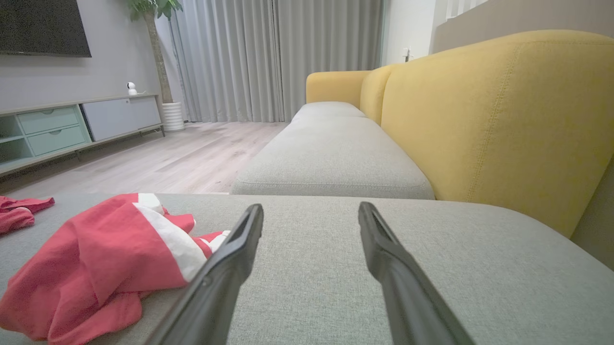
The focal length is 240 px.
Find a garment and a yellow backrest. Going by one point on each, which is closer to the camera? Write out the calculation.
Garment: pixel (95, 254), depth ≈ 19.1 cm
Yellow backrest: pixel (503, 115), depth ≈ 46.7 cm
Comparison: 19.1 < 46.7
Closer to the camera: garment
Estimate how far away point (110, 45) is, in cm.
241.6
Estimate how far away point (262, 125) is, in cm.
342.9
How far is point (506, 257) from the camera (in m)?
0.284
